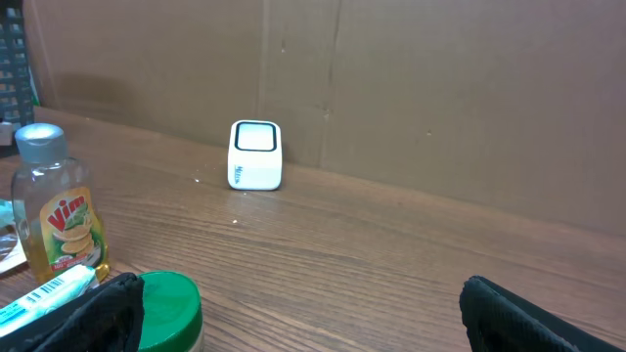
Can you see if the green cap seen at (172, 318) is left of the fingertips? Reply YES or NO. YES
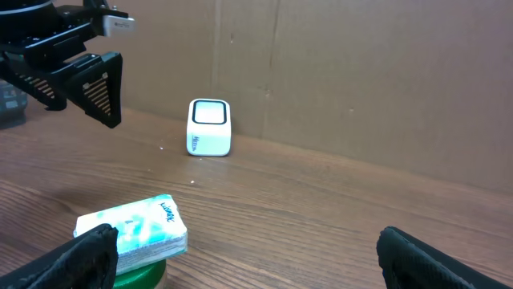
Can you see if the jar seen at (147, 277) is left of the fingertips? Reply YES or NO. YES
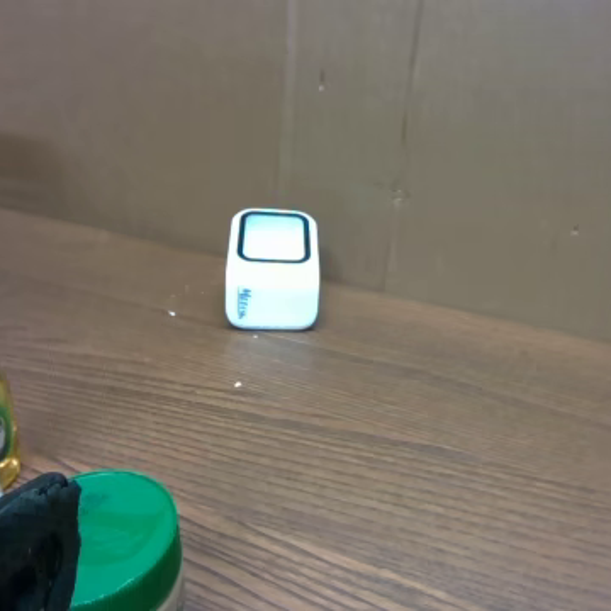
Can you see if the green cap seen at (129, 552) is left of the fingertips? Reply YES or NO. YES
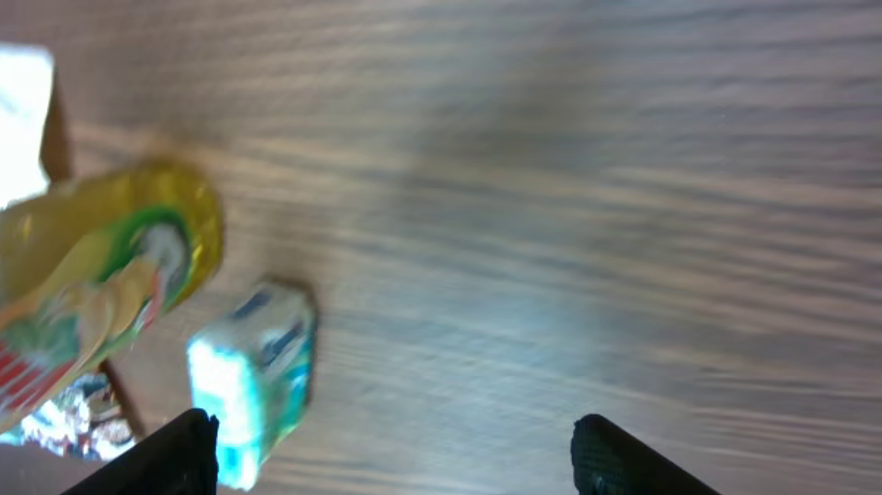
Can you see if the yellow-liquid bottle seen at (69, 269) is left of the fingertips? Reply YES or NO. YES
